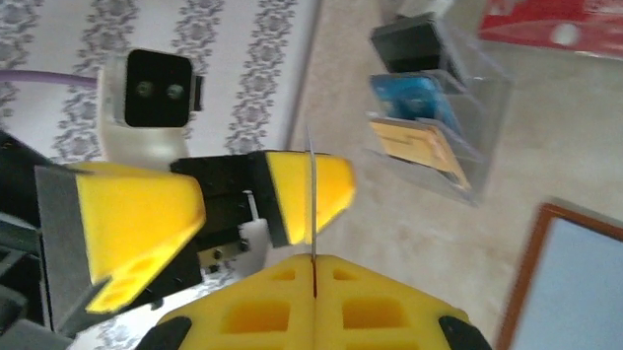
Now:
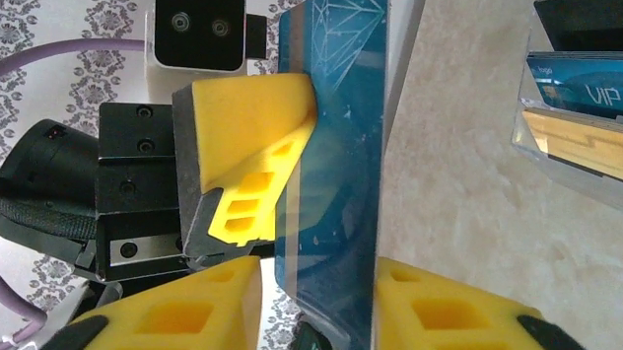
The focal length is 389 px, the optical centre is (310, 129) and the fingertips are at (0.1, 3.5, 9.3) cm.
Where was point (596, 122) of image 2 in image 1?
[409, 124]
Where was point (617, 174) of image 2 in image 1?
[425, 162]
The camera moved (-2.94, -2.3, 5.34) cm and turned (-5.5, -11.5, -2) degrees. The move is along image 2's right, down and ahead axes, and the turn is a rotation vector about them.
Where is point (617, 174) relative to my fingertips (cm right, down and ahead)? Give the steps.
In image 1: (425, 162)
Lens distortion: small
Without the rotation = (425, 162) rotated by (5.5, 11.5, 2) degrees = (515, 131)
Disparity in x = 515 - 617 = -102 px
Pixels from centre = 515 - 310 = 205 px
Depth = (focal length * move right - pixels from centre * move ahead) / disparity = (389 * (-2.94) - 205 * 5.34) / (-102) = (-1143.66 - 1094.7) / (-102) = -2238.36 / (-102) = 21.9 cm
Right of the camera ~ 17.5 cm
Down from the camera ~ 2.5 cm
From the fingertips = (right, down, depth) - fingertips = (17.5, 2.5, 21.9) - (0.1, 3.5, 9.3) = (17.4, -1.0, 12.6) cm
Would the fingertips close on that exact spot? no
